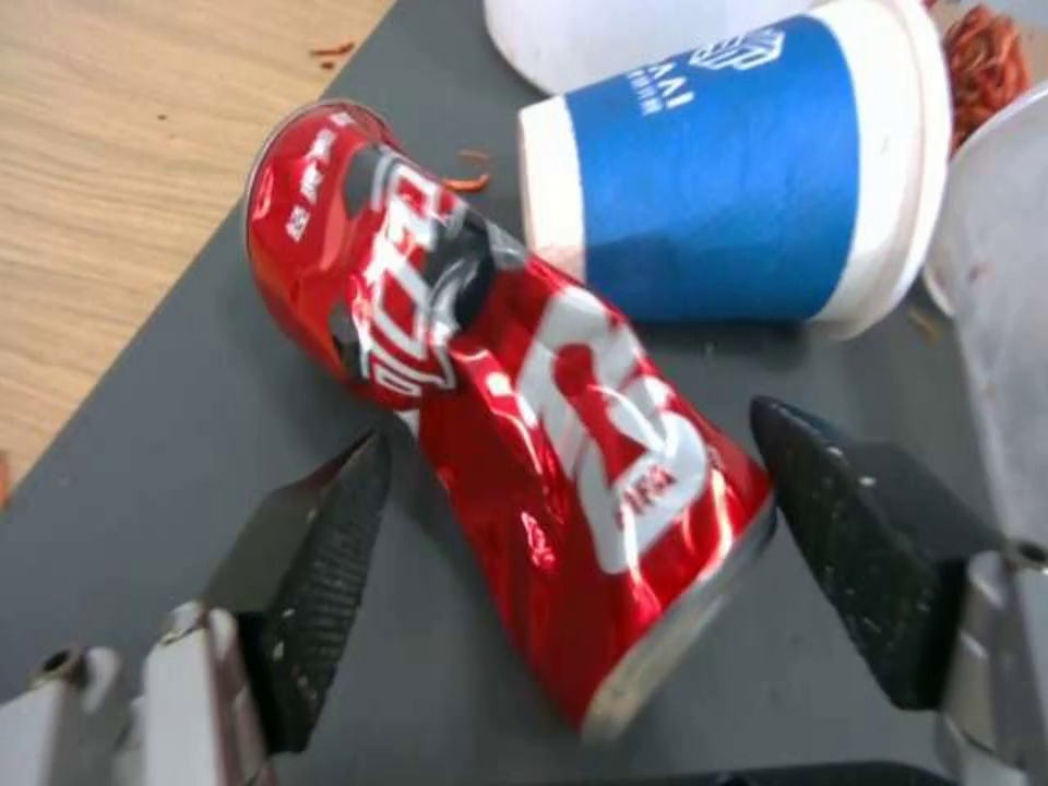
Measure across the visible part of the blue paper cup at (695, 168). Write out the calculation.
Real span ≈ 12.1 cm
Edges: (521, 168), (945, 168)
Apparent span = 945 - 521 = 424 px
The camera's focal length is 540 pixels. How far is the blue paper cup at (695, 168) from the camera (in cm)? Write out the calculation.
Depth = focal length · real span / apparent span = 540 · 12.1 / 424 = 15.4 cm
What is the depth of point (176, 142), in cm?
22.3
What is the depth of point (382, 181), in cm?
12.0
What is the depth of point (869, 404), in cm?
19.6
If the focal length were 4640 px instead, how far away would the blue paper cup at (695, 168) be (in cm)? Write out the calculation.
Depth = focal length · real span / apparent span = 4640 · 12.1 / 424 = 132.4 cm
